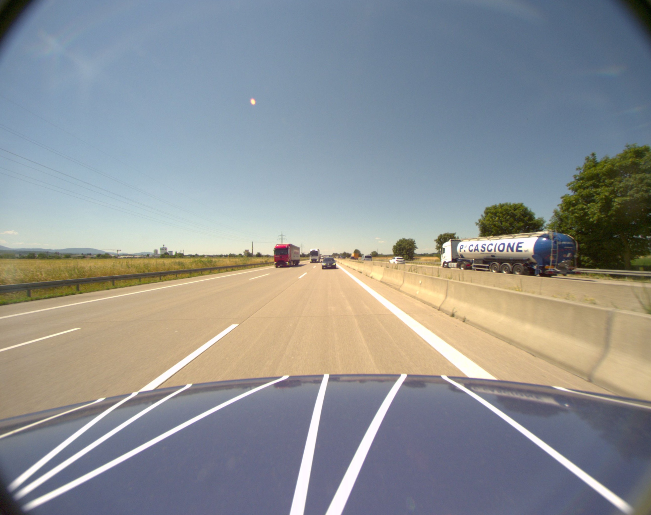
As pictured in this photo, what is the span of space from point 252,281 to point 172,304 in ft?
25.3

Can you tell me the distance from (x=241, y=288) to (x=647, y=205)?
29.9 meters

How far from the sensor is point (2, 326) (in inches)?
249

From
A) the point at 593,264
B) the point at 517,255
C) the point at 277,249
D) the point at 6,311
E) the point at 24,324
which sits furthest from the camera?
the point at 277,249

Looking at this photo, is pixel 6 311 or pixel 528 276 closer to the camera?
pixel 6 311

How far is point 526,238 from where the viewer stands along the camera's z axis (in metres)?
18.6

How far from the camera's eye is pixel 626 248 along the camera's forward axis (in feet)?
67.9

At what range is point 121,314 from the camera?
7.28 metres

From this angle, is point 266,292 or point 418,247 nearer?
point 266,292

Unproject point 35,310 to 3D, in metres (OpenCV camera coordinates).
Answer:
(-10.64, 1.85, 8.34)

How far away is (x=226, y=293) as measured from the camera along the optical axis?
11.3 metres

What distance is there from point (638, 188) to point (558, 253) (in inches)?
364

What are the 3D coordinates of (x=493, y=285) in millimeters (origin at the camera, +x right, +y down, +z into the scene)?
(5429, 836, 7430)

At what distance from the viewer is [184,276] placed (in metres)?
23.8

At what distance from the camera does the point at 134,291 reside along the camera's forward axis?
12.9m

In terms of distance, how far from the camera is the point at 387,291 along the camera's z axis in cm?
1037

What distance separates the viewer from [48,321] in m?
6.73

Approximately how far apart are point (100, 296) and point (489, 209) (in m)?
43.4

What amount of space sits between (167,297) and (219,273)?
54.4 ft

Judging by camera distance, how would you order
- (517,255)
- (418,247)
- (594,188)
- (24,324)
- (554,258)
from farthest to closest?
(418,247)
(594,188)
(517,255)
(554,258)
(24,324)

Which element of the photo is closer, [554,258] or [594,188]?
[554,258]

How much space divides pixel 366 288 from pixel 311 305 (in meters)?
4.54

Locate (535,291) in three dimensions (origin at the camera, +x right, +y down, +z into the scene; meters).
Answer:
(5.40, 0.81, 5.93)
